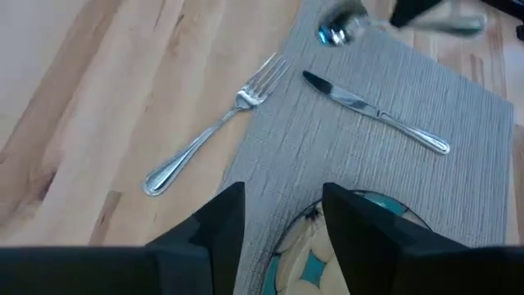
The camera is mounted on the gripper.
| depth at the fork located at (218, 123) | 0.276 m. |
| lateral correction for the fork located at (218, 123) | Left by 0.059 m. |
